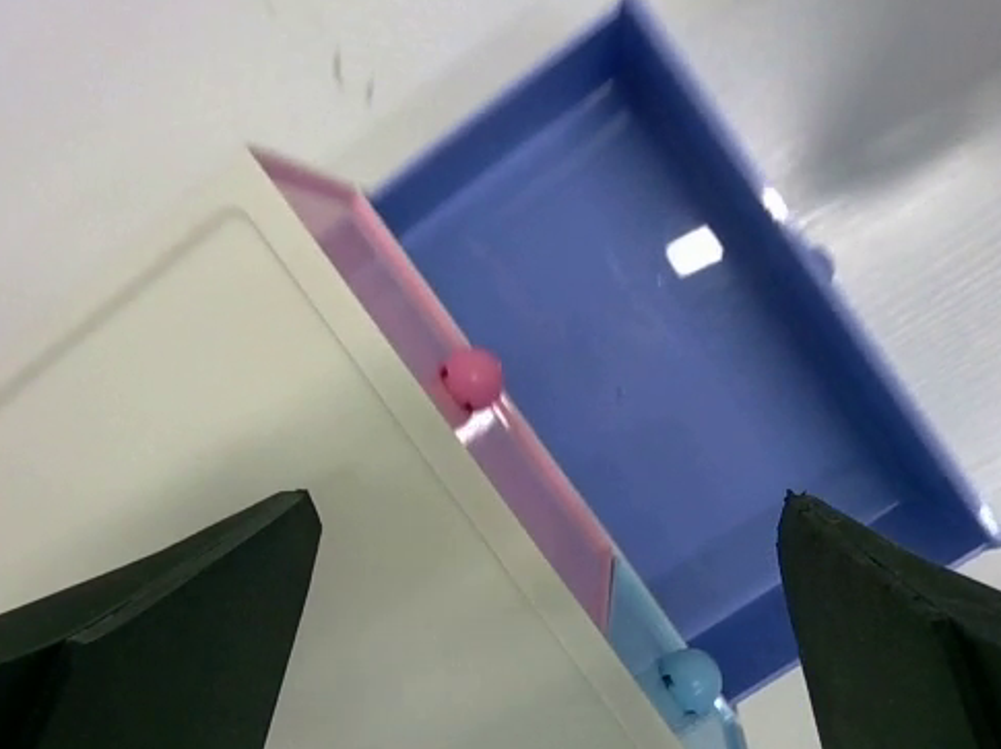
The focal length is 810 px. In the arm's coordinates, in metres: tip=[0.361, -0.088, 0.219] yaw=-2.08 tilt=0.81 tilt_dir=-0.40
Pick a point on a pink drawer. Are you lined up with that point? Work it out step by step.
Pink drawer: at (331, 209)
Where the gripper would land if lowered straight down: (610, 420)
Gap right in the picture ≈ -0.070 m
Gap up in the picture ≈ 0.071 m
Picture right, in the arm's axes = (cos(yaw), sin(yaw)) = (cos(-2.08), sin(-2.08)) = (-0.487, -0.873)
Picture up, in the arm's axes = (-sin(yaw), cos(yaw)) = (0.873, -0.487)
Move = gap right · picture right + gap up · picture up = -0.070 · (-0.487, -0.873) + 0.071 · (0.873, -0.487) = (0.096, 0.027) m
Goal = tip + move = (0.361, -0.088) + (0.096, 0.027) = (0.457, -0.061) m
Distance to move = √(0.096² + 0.027²) = 0.100 m
Lined up (within 0.02 m)? 0.100 ≥ 0.02, so no
